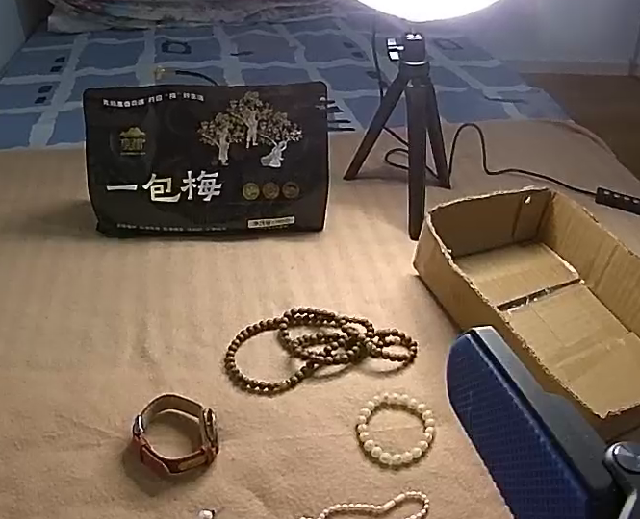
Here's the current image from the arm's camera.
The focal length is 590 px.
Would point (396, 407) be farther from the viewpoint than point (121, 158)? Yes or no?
no

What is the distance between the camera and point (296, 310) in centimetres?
50.1 cm

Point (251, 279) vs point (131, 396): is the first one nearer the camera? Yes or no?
no

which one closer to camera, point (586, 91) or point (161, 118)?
point (161, 118)

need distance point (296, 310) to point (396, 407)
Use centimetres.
12.3 cm

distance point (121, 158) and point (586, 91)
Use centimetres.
190.3 cm

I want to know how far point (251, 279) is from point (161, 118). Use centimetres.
17.3 cm

